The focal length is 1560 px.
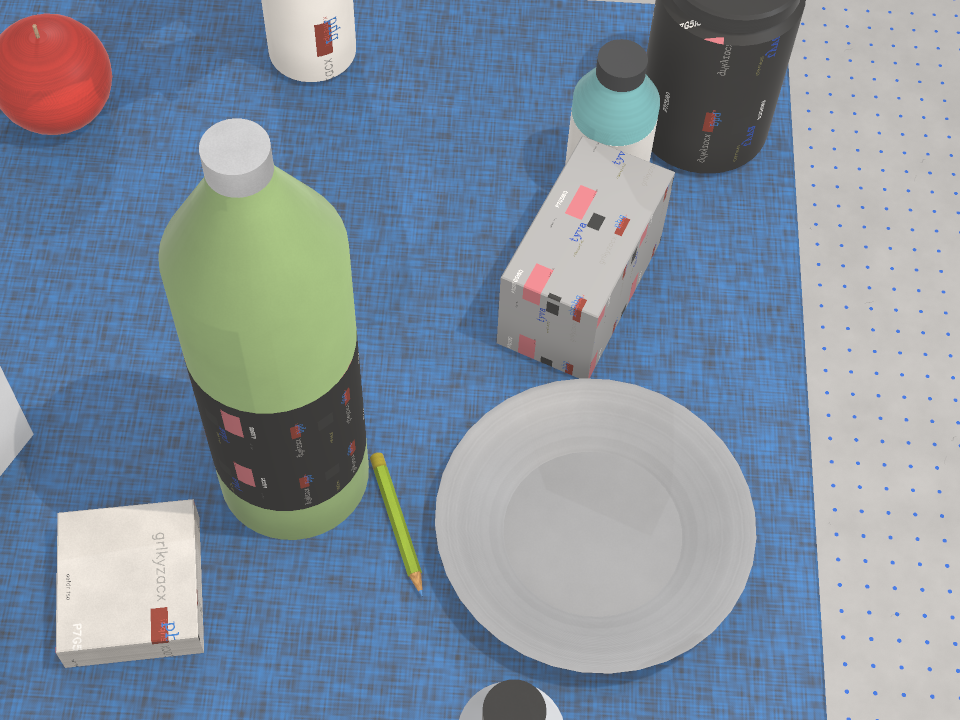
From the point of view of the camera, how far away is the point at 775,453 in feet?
3.08

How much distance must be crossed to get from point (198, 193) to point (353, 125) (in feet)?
1.26

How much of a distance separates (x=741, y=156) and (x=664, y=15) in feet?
0.42

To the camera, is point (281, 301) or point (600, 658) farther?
point (600, 658)

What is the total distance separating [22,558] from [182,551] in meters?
0.10

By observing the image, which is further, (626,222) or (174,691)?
(626,222)

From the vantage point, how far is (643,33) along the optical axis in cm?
110.4

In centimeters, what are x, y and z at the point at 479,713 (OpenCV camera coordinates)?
(0.0, 17.0, 75.0)

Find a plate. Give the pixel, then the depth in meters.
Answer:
(595, 525), 0.909 meters

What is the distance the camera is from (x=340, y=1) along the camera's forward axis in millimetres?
1017

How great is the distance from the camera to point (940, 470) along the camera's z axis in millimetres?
1769

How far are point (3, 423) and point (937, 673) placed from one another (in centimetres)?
110.6

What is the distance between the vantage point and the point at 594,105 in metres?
0.95

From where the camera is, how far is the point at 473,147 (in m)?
1.05

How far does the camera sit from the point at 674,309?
990 mm

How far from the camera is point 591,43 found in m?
1.10

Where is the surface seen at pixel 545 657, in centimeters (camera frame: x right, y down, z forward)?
(3.6, 16.1, 84.9)

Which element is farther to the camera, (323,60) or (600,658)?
(323,60)
